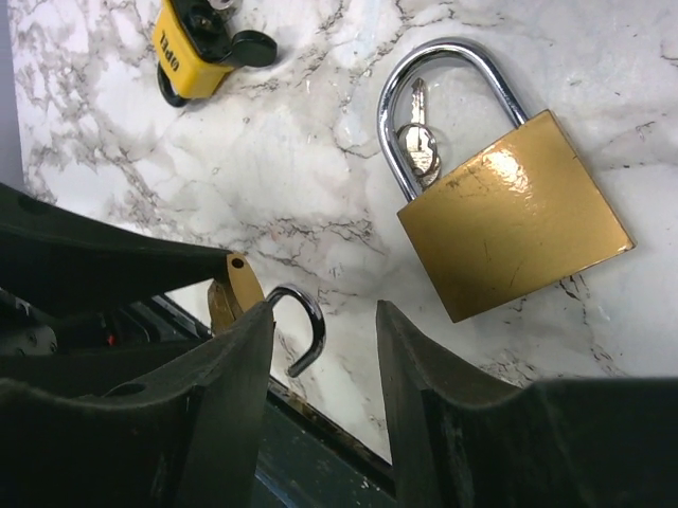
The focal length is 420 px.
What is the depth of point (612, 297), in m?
0.138
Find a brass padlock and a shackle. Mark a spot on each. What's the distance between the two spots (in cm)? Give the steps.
Brass padlock: at (519, 219), depth ~ 13.6 cm
Shackle: at (467, 50), depth ~ 15.2 cm
Gap in the image plane ~ 6.5 cm
Depth gap = 15.2 - 13.6 = 1.6 cm
Total distance = sqrt(gap in the image plane**2 + depth gap**2) = sqrt(6.5**2 + 1.6**2) = 6.7 cm
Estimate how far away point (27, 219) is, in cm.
12.6
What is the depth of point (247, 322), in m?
0.119
